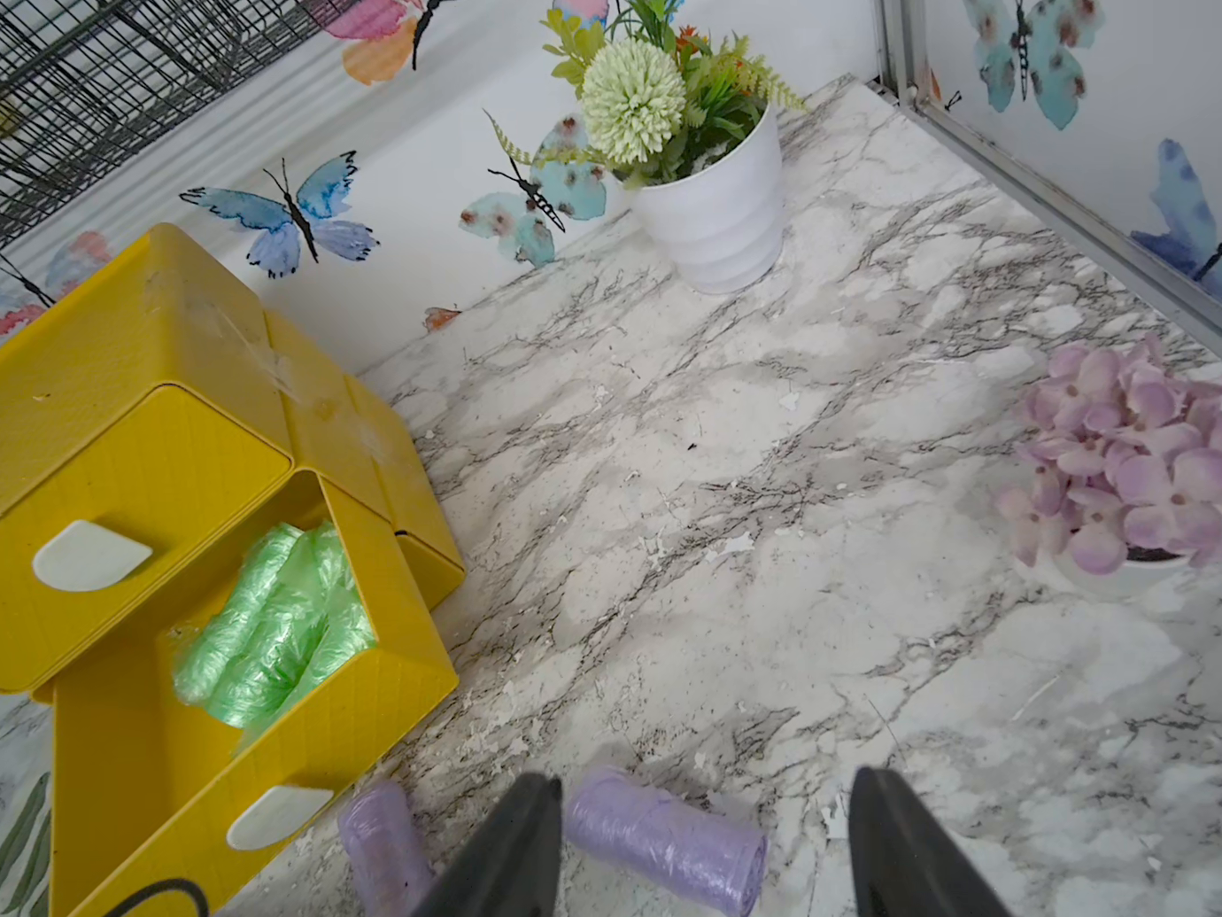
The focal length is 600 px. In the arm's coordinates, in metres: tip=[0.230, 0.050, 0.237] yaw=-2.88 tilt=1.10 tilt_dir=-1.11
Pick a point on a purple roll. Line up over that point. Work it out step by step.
Purple roll: at (699, 853)
Where the gripper would land: (863, 876)
Error right in the picture ≈ -0.069 m
Error up in the picture ≈ 0.007 m
Picture right, in the arm's axes = (cos(yaw), sin(yaw)) = (cos(-2.88), sin(-2.88)) = (-0.966, -0.259)
Picture up, in the arm's axes = (-sin(yaw), cos(yaw)) = (0.259, -0.966)
Move = error right × picture right + error up × picture up = -0.069 × (-0.966, -0.259) + 0.007 × (0.259, -0.966) = (0.068, 0.011) m
Target = tip + move = (0.230, 0.050) + (0.068, 0.011) = (0.298, 0.061) m
Distance to move = √(0.068² + 0.011²) = 0.069 m
Lined up before moving (within 0.02 m)? 0.069 ≥ 0.02, so no
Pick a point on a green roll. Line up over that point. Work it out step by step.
Green roll: at (220, 642)
Where the gripper would land: (863, 876)
Error right in the picture ≈ -0.329 m
Error up in the picture ≈ 0.100 m
Picture right, in the arm's axes = (cos(yaw), sin(yaw)) = (cos(-2.88), sin(-2.88)) = (-0.966, -0.259)
Picture up, in the arm's axes = (-sin(yaw), cos(yaw)) = (0.259, -0.966)
Move = error right × picture right + error up × picture up = -0.329 × (-0.966, -0.259) + 0.100 × (0.259, -0.966) = (0.344, -0.011) m
Target = tip + move = (0.230, 0.050) + (0.344, -0.011) = (0.574, 0.039) m
Distance to move = √(0.344² + (-0.011)²) = 0.344 m
Lined up before moving (within 0.02 m)? 0.344 ≥ 0.02, so no
